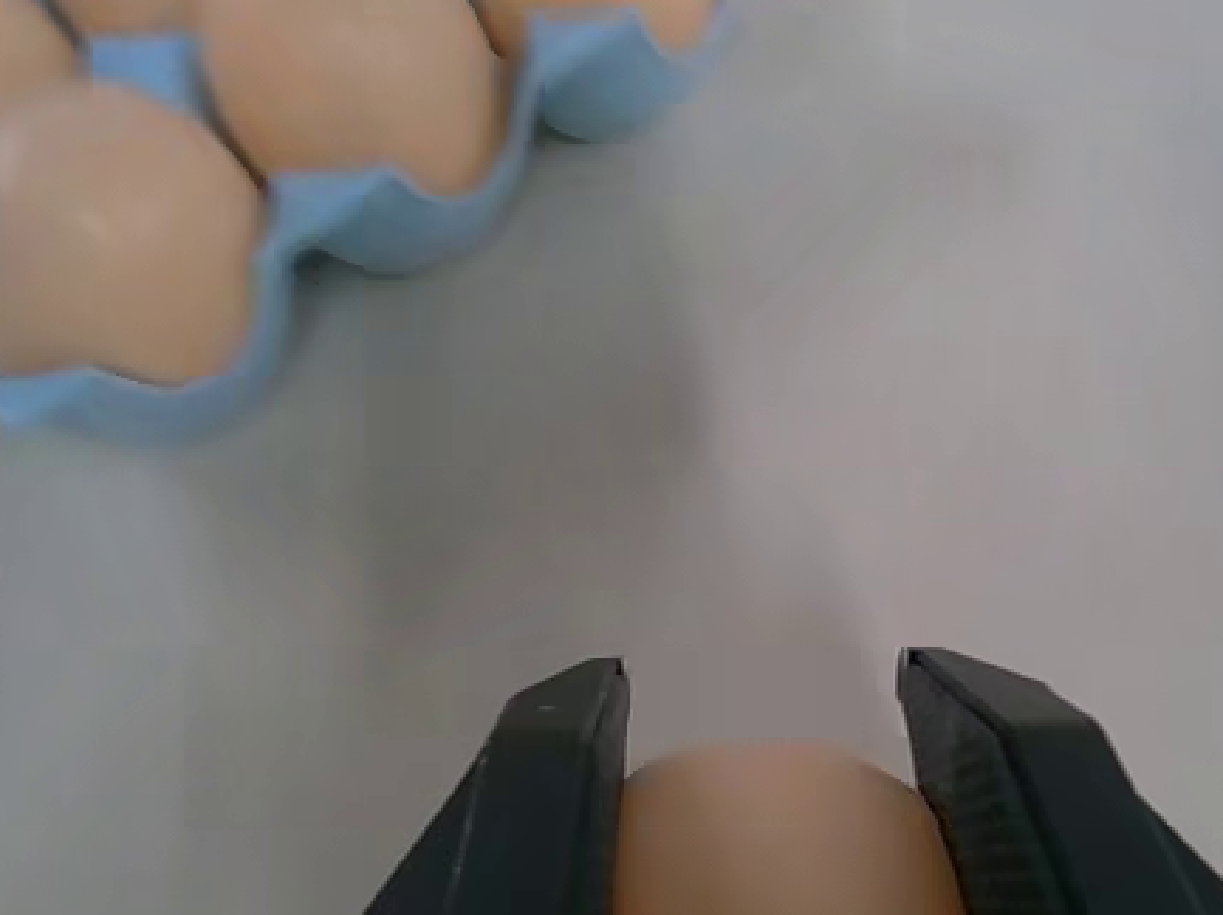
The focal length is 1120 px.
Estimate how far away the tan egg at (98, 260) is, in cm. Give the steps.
Real size ≈ 3.4 cm
Edge pixels: (93, 362), (109, 86)
Apparent size = √((109 − 93)² + (362 − 86)²) = 276 px
Depth = focal length × real size / apparent size = 1120 × 3.4 / 276 = 13.8 cm
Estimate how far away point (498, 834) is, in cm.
6.7
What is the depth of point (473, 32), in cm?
14.7
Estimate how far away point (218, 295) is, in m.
0.14
